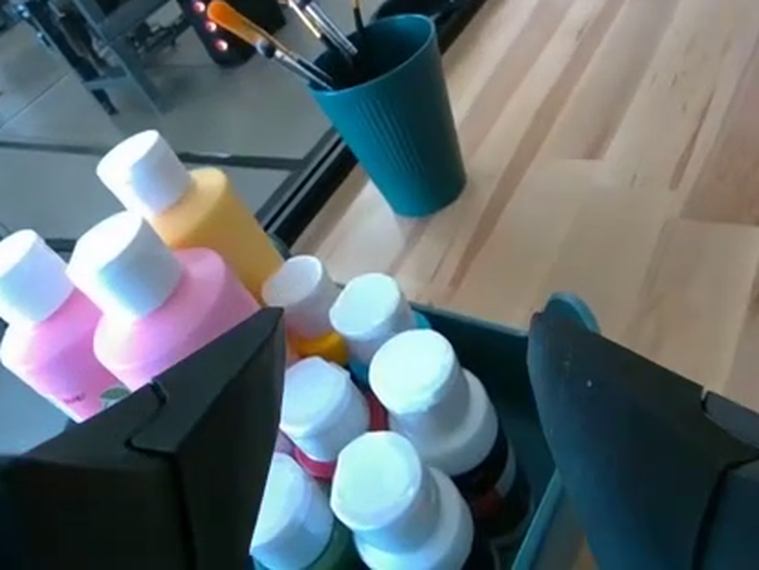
Width of the teal cup please.
3in.
What's your best estimate of how long the teal cup is?
5in.
In this image, which is closer: the white-capped small paint bottle @ (398, 504) or the pink bottle @ (171, 295)?
The white-capped small paint bottle.
Depth of the teal cup from the viewer?
13in.
